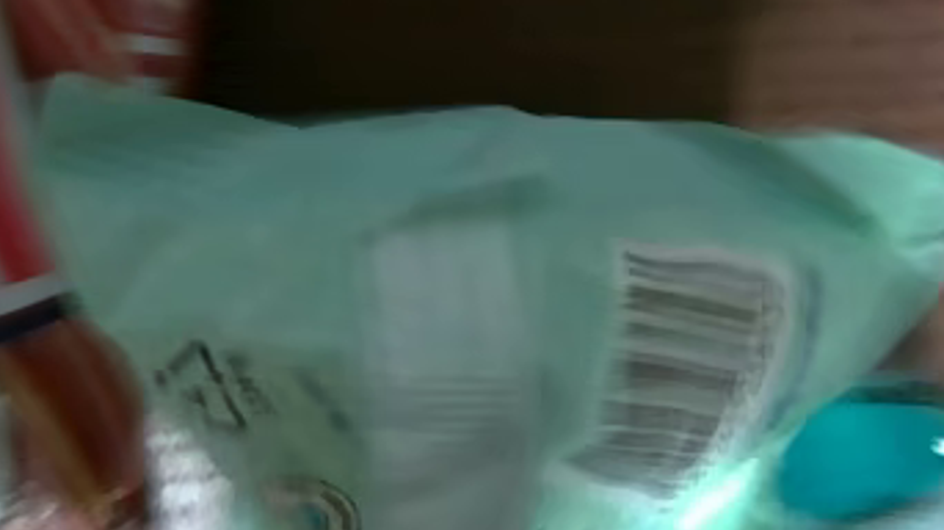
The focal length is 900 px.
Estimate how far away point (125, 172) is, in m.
0.08
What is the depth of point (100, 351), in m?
0.08
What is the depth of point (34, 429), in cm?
8.0
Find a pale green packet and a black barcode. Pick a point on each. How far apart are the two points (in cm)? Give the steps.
Pale green packet: at (735, 255), depth ≈ 8.9 cm
Black barcode: at (699, 305), depth ≈ 8.9 cm
Difference across the image ≈ 0.6 cm
Depth difference = 8.9 − 8.9 = 0.0 cm
Straight-line distance = √(difference across the image² + depth difference²) = √(0.6² + 0.0²) = 0.6 cm
